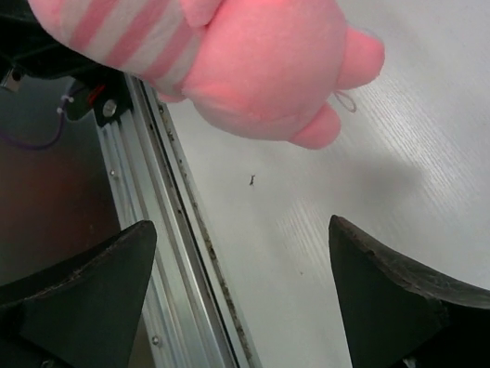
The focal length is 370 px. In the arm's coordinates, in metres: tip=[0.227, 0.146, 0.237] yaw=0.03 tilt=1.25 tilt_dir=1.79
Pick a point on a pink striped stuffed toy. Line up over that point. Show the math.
Pink striped stuffed toy: pixel (251, 41)
Going straight down, the gripper lands at: (371, 266)
Error right in the image ≈ 0.003 m
Error up in the image ≈ 0.092 m
Image right, in the arm's axes = (cos(yaw), sin(yaw)) = (cos(0.03), sin(0.03)) = (1.000, 0.030)
Image up, in the arm's axes = (-sin(yaw), cos(yaw)) = (-0.030, 1.000)
Move = error right × image right + error up × image up = 0.003 × (1.000, 0.030) + 0.092 × (-0.030, 1.000) = (0.000, 0.092) m
Target = tip + move = (0.227, 0.146) + (0.000, 0.092) = (0.227, 0.238) m
Length of the move = √(0.000² + 0.092²) = 0.092 m
Already lined up (within 0.02 m)? 0.092 ≥ 0.02, so no
